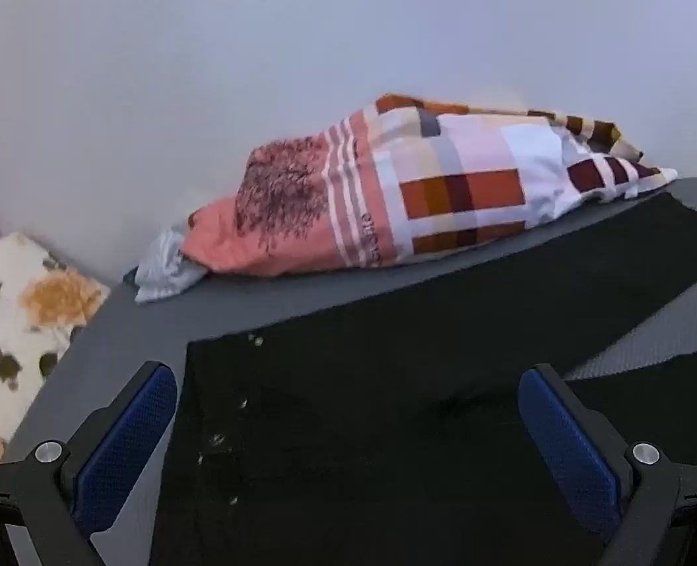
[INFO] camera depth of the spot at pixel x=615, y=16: 483 mm
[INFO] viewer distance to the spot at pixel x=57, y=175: 693 mm
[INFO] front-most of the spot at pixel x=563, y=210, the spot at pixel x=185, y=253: the spot at pixel x=563, y=210
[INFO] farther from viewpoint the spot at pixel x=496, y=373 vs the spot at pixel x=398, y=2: the spot at pixel x=398, y=2
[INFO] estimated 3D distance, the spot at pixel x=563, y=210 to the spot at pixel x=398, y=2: 400 mm
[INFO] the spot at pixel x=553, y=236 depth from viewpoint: 512 mm
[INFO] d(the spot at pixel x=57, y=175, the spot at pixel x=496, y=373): 891 mm
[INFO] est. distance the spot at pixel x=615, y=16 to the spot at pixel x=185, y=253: 853 mm
